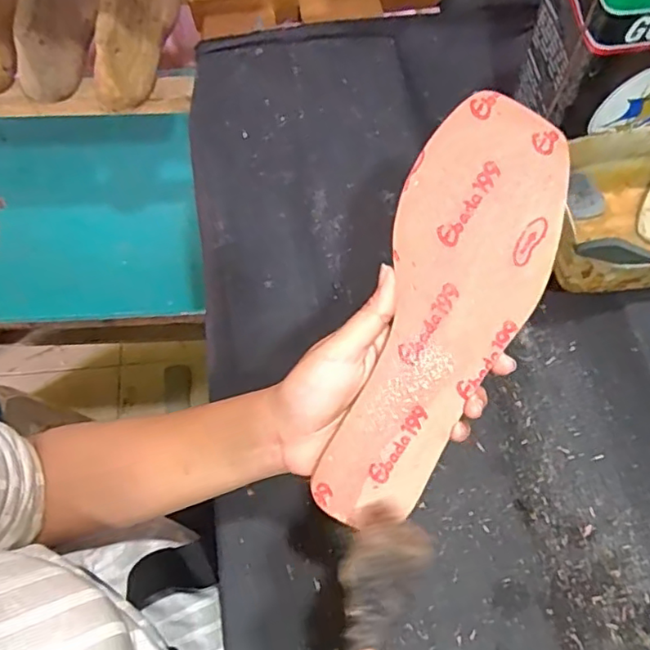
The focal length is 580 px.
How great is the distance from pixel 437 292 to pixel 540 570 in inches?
9.71

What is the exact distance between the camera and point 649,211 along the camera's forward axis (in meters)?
0.515

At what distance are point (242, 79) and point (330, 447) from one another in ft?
1.437

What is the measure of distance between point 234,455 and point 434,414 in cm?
11.8

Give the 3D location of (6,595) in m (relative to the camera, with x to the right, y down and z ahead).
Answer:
(-0.135, 0.115, 0.247)

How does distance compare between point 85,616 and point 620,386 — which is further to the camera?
point 620,386

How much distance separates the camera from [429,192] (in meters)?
0.311

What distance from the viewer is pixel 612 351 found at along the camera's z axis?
49.5 centimetres

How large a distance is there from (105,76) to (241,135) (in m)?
0.145

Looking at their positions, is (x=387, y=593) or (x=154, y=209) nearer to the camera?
(x=387, y=593)

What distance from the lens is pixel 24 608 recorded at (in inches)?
9.74

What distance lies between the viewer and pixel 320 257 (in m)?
0.526

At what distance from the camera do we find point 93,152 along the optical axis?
0.910 metres

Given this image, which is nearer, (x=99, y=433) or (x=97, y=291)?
(x=99, y=433)

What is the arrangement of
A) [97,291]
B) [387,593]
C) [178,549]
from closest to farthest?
[387,593]
[178,549]
[97,291]

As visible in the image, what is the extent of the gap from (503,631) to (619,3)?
1.413 ft

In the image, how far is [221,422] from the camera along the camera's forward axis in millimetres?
346

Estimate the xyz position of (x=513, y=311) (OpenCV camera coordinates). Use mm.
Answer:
(100, -7, 305)

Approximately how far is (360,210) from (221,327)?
0.541 ft

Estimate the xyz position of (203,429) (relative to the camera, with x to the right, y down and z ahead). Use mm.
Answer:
(-73, 63, 350)

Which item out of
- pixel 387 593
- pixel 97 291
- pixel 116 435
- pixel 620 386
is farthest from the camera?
pixel 97 291

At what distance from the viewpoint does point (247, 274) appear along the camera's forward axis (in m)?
0.515

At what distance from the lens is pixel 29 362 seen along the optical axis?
4.497 ft
